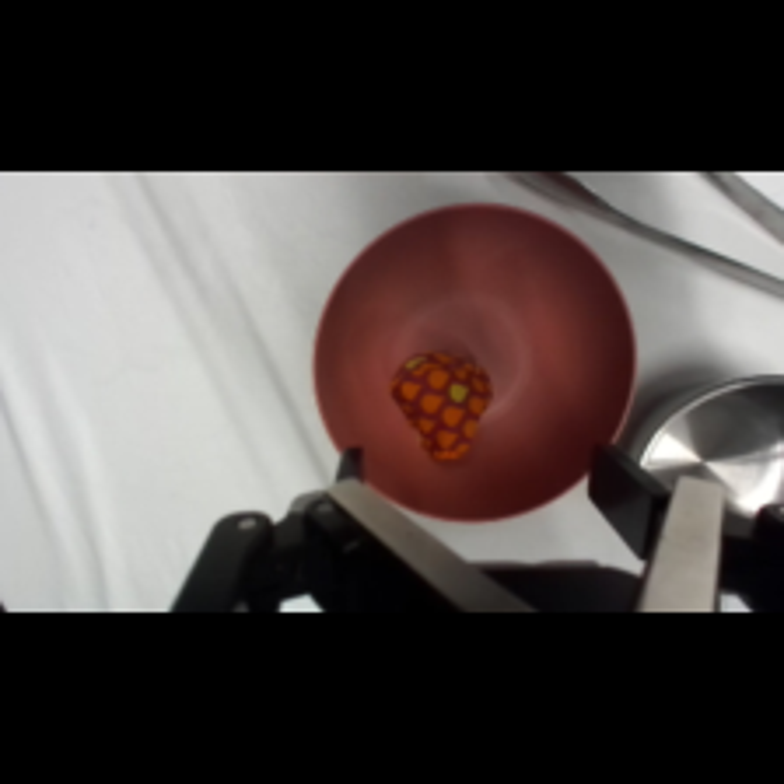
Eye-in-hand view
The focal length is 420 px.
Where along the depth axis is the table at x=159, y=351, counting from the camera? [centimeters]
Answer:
~30.8 cm
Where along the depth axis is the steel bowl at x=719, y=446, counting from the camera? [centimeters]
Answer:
~27.8 cm
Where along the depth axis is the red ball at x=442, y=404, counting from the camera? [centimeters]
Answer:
~27.7 cm
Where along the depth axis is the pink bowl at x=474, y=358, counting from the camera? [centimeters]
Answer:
~28.5 cm
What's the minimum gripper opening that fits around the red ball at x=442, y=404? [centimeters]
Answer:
~5.8 cm
